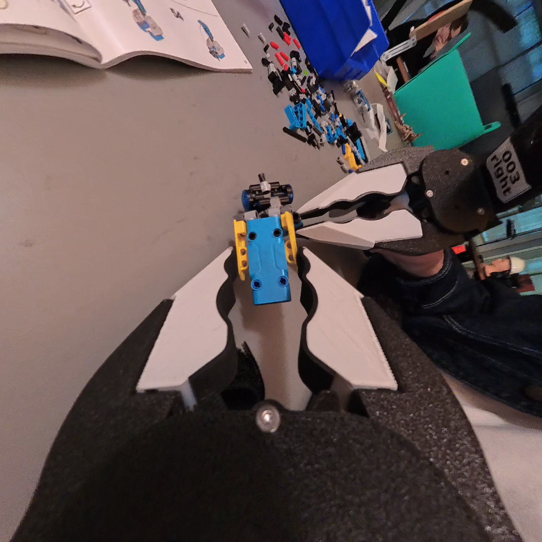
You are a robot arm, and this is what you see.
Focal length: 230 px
The actual distance between the green box at <434, 102> and the blue bin at <337, 35> is close to 100.8 centimeters.
Between the grey table at <117, 176> and the blue bin at <337, 35>, the greater distance from the camera belongs to the blue bin.
As for the spot at <231, 314> and the green box at <434, 102>, the farther away is the green box at <434, 102>.
The distance between the lens and the spot at <285, 140> is 27.9 centimeters.
The range from the camera to the spot at <403, 118> is 113.2 centimeters.
By my estimate, the spot at <65, 62> is 12.8 centimeters from the camera.
